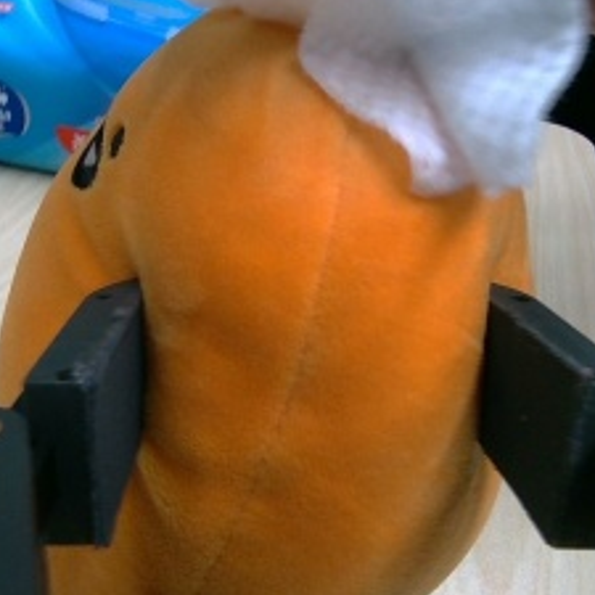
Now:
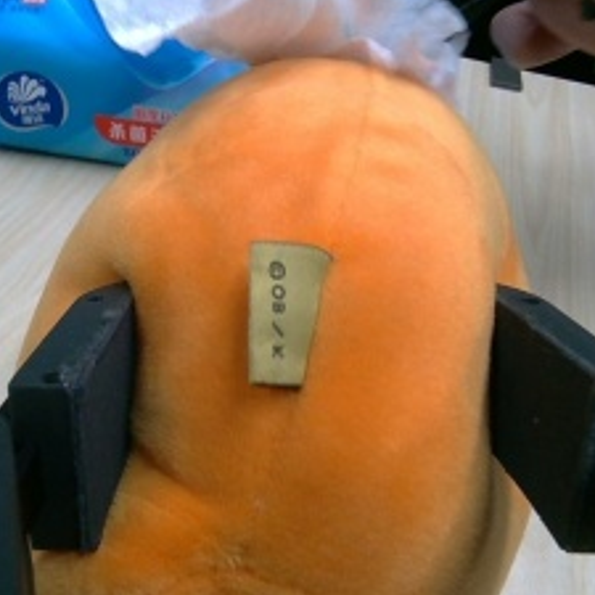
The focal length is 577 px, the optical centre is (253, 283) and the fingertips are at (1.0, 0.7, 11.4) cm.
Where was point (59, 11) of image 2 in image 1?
[25, 20]
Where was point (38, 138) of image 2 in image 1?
out of view
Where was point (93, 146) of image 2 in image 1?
[55, 158]
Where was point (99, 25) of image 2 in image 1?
[65, 35]
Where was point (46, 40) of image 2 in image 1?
[10, 48]
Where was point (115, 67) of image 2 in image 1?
[79, 78]
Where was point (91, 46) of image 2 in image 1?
[56, 55]
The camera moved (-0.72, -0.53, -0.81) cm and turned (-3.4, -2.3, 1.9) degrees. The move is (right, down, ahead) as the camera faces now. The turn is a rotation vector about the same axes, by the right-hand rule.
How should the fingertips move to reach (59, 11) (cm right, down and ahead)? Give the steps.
Match in image 1: (25, 20)
Lens distortion: small
With the camera's turn undone = (25, 20) rotated by (3.4, 2.3, -1.9) degrees = (36, -11)
Shift in x = 36 - 59 = -23 px
Pixels from centre = 36 - 253 = -217 px
Depth = (focal length × move right - pixels from centre × move ahead) / shift = (577 × (-0.72) - (-217) × (-0.81)) / (-23) = (-415.44 - 175.77) / (-23) = -591.21 / (-23) = 25.7 cm
Right of the camera = (x - centre x) × depth / focal length = (59 - 253) × 25.7 / 577 = -8.6 cm
Down from the camera = (y - centre y) × depth / focal length = (11 - 283) × 25.7 / 577 = -12.1 cm
From the fingertips = (right, down, depth) - fingertips = (-8.6, -12.1, 25.7) - (1.0, 0.7, 11.4) = (-9.6, -12.8, 14.3) cm
Between the fingers? no
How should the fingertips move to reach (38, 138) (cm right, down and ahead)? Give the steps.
Match in image 1: out of view, so can't triangulate
Depth ≈ 27.6 cm
Right of the camera = (x - centre x) × depth / focal length = (38 - 253) × 27.6 / 577 = -10.3 cm
Down from the camera = (y - centre y) × depth / focal length = (138 - 283) × 27.6 / 577 = -6.9 cm
From the fingertips = (right, down, depth) - fingertips = (-10.3, -6.9, 27.6) - (1.0, 0.7, 11.4) = (-11.3, -7.6, 16.2) cm
Between the fingers? no
